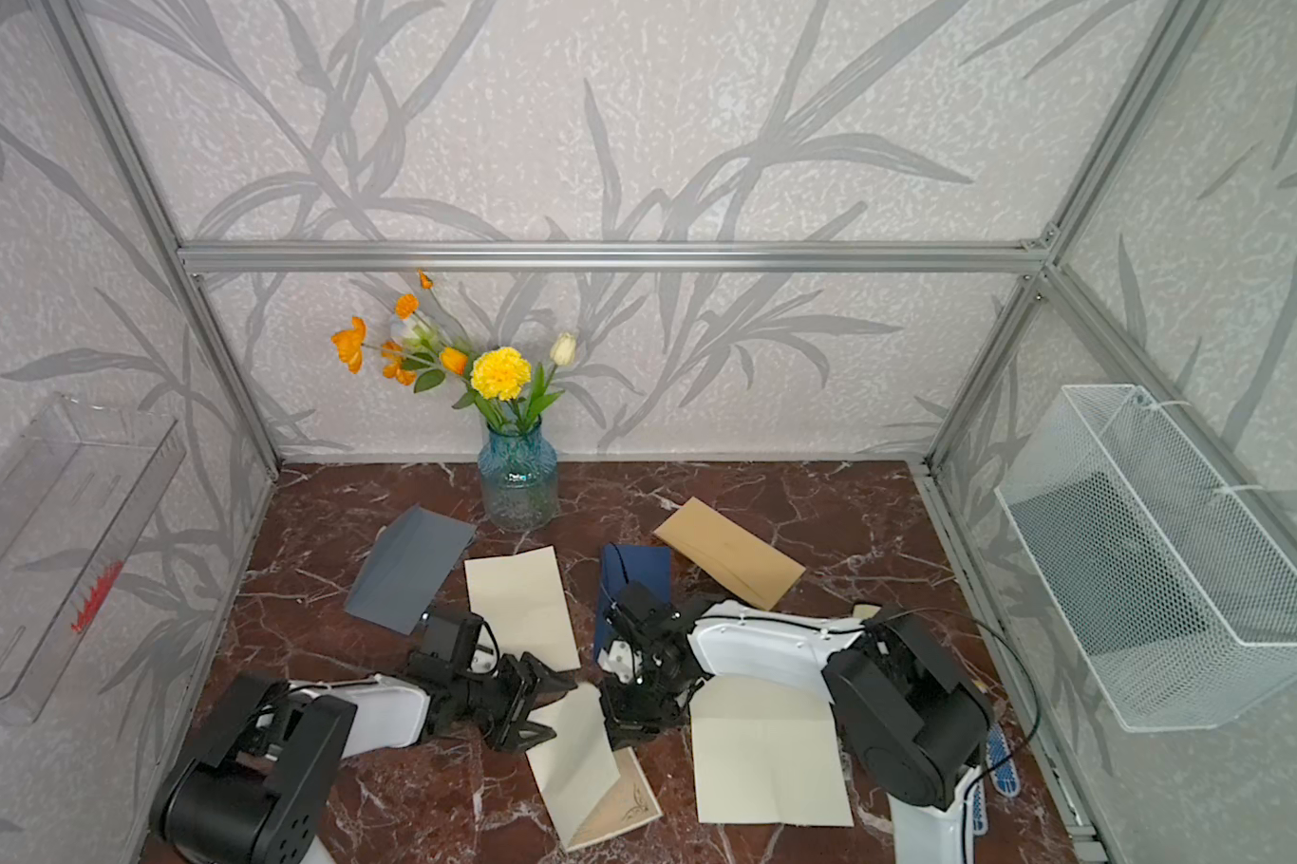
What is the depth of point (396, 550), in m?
1.107
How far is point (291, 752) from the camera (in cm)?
48.1
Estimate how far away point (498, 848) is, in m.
0.832
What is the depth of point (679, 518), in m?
1.154
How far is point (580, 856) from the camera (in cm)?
82.0
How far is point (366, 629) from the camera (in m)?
1.018
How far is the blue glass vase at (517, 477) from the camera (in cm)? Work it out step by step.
True size ≈ 12.6 cm
Edge pixels: (476, 477), (558, 477)
Apparent size = 558 − 476 = 82 px
Focal length ≈ 700 px
Depth = focal length × true size / apparent size = 700 × 12.6 / 82 = 107.6 cm
